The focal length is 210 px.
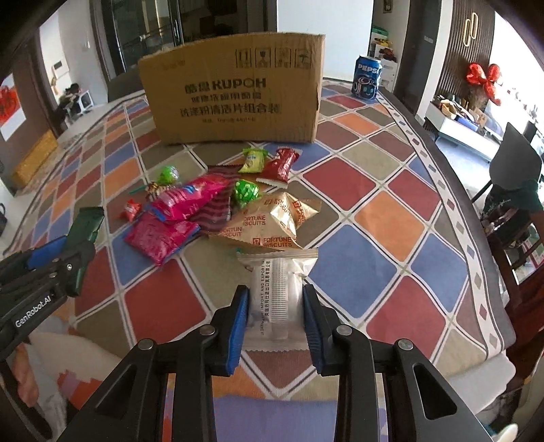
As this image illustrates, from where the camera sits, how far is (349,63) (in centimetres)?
105.0

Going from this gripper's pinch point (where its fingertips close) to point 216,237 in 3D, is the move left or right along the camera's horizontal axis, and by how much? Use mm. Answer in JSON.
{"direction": "left", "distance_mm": 45}

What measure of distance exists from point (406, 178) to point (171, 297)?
305 mm

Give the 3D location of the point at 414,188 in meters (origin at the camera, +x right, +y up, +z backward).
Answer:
(0.181, 0.060, -0.225)

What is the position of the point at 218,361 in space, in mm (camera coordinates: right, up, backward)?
(-19, -44, -61)

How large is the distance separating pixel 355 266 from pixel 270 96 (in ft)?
0.67

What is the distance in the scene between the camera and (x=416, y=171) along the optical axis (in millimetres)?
245

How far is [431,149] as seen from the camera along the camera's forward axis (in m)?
0.28

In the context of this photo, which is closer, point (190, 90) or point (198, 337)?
point (198, 337)

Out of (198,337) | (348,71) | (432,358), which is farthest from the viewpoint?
(348,71)

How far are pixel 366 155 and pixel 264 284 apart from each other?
0.798 feet

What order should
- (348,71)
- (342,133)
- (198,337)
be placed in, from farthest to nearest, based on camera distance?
(348,71) → (342,133) → (198,337)

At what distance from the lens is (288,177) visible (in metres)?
0.23

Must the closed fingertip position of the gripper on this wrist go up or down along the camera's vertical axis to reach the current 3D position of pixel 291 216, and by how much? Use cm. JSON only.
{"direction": "up", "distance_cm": 5.0}

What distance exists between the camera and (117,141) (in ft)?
1.07

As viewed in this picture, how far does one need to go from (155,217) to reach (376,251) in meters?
0.21

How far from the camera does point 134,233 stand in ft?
0.60

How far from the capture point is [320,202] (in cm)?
20.8

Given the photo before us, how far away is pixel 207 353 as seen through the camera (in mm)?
65

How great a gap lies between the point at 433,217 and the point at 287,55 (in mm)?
247

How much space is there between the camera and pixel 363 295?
153 mm

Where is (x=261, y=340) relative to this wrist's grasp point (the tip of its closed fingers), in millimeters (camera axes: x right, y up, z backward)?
(-8, -18, 32)

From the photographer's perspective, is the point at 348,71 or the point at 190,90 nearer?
the point at 190,90

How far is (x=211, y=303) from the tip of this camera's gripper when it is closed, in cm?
6.1

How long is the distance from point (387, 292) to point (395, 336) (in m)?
0.04

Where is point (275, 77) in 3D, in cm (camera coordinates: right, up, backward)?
(0.1, 17.2, -18.4)

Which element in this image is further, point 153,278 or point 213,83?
point 213,83
